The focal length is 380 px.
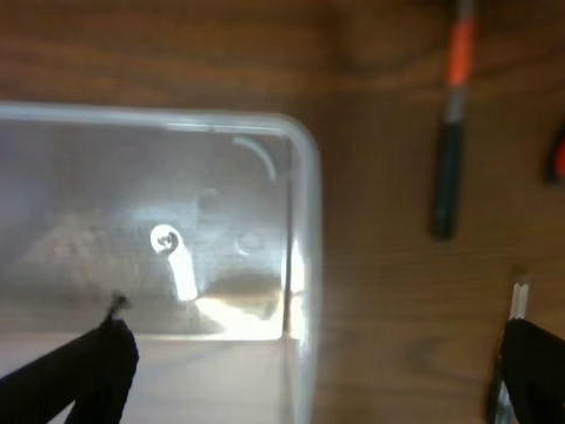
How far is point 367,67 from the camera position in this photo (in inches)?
9.38

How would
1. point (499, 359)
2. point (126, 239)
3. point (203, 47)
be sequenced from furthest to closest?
point (499, 359) → point (126, 239) → point (203, 47)

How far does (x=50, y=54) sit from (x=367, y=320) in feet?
0.914

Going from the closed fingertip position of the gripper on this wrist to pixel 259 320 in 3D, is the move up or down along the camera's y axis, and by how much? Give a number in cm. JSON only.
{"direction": "down", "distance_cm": 4.8}

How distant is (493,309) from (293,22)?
0.254 m

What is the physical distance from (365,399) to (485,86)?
10.14 inches

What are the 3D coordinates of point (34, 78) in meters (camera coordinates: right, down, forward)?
(-0.153, -0.083, 0.248)

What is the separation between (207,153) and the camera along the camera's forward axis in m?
0.257

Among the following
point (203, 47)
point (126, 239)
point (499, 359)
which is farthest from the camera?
point (499, 359)

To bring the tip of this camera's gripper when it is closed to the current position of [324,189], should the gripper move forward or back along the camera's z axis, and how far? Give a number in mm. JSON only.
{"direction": "forward", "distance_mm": 167}

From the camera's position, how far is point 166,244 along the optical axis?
0.907 ft

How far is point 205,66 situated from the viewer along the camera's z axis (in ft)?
0.794

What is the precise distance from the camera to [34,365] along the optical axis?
0.073 metres

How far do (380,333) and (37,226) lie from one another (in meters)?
0.260

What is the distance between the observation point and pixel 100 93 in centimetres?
24.9

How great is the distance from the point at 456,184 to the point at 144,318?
0.245m

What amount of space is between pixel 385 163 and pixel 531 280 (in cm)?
15.0

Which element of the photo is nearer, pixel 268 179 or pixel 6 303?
pixel 268 179

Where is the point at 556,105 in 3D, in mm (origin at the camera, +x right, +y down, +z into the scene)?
(184, -72, 240)

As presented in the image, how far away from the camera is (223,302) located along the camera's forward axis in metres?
0.289

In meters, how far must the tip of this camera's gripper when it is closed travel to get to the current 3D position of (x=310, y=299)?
0.195

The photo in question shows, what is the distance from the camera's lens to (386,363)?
30.1 centimetres

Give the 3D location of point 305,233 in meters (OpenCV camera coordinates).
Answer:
(0.017, 0.015, 0.272)

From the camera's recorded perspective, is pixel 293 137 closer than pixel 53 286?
Yes

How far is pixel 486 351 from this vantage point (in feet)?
0.970

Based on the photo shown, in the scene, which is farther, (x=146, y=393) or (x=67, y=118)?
(x=146, y=393)

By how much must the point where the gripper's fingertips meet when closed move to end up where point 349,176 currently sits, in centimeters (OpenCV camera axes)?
(3.8, -5.9, 16.4)
